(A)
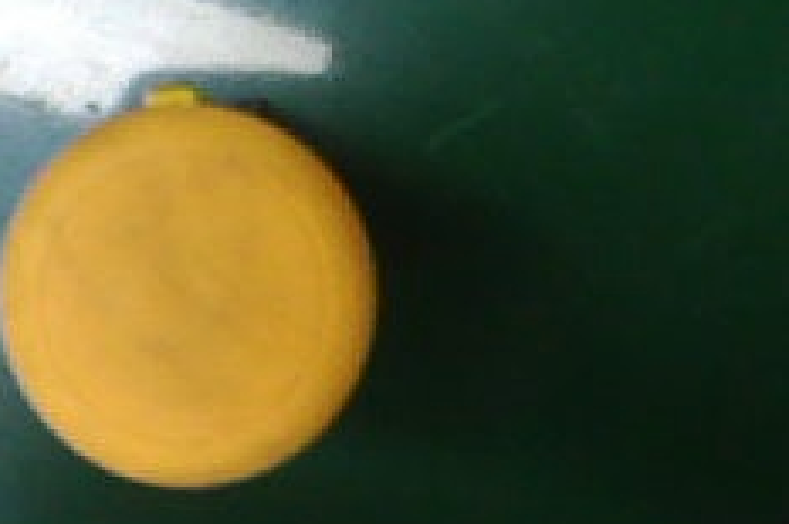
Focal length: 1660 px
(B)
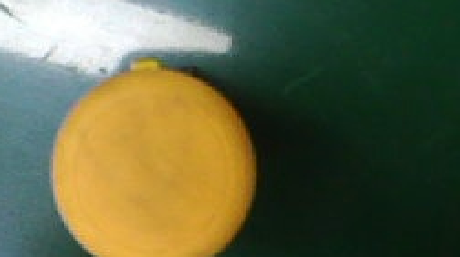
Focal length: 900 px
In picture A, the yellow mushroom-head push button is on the left.
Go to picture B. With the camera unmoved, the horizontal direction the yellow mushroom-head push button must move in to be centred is right.
